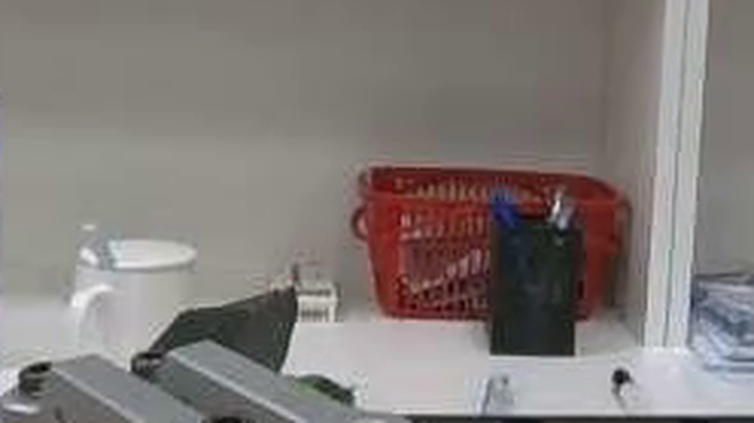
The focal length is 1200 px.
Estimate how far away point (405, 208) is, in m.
1.063
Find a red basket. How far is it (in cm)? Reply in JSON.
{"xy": [427, 214], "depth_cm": 106.2}
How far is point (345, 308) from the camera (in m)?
1.109
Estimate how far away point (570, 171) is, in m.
1.266
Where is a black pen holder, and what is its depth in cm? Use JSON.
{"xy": [533, 257], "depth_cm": 99.4}
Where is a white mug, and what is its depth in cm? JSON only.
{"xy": [129, 281], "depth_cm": 83.8}
